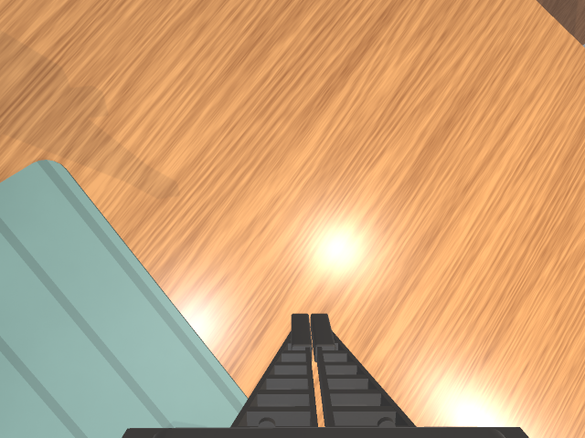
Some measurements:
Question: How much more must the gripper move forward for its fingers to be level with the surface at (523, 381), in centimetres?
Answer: 9.8 centimetres

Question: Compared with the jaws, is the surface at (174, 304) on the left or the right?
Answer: Left

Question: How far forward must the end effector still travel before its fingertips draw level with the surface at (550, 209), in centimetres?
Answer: 14.2 centimetres

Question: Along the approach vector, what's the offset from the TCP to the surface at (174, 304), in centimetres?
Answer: 6.6 centimetres

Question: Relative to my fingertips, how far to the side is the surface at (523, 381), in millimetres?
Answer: Right by 216 millimetres

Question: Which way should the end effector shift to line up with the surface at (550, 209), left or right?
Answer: Right

